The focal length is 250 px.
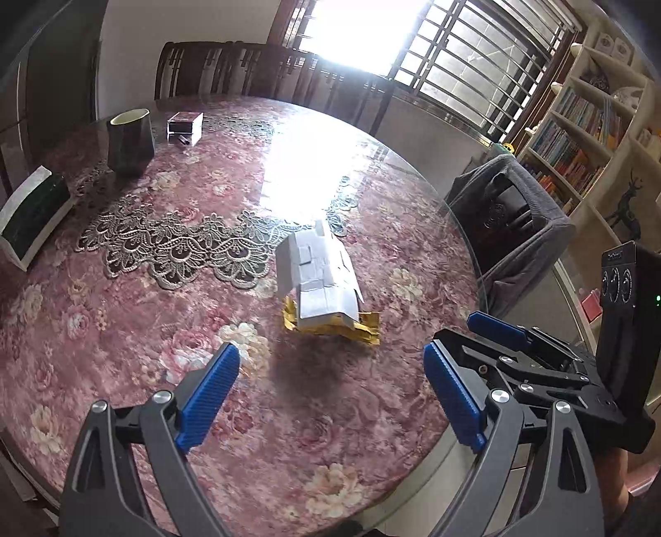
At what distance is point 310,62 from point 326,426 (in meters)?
1.305

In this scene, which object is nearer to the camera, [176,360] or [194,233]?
[176,360]

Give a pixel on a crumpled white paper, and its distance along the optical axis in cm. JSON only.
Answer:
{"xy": [318, 280], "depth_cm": 26.5}

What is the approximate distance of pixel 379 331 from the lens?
314mm

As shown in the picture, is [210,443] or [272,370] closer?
[210,443]

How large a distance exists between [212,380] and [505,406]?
0.108 metres

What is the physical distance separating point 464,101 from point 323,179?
1.298m

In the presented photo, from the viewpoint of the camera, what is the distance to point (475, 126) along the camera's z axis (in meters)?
1.207

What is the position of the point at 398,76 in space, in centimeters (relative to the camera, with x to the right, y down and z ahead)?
(35.5, -107.6, 101.9)

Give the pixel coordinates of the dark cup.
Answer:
[129, 140]

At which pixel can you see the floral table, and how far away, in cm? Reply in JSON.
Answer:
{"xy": [124, 331], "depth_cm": 20.0}

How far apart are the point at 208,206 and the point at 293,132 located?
393mm

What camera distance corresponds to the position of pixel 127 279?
232mm

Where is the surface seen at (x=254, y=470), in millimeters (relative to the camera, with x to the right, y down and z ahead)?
(-71, 177, 173)

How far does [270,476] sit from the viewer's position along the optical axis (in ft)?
0.571

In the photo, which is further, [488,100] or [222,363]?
[488,100]

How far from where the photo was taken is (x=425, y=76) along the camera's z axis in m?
0.988

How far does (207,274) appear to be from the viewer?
0.918 feet

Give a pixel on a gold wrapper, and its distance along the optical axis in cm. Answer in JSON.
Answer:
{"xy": [363, 333], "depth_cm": 28.6}

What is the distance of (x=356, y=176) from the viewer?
544mm

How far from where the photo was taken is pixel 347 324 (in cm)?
26.0
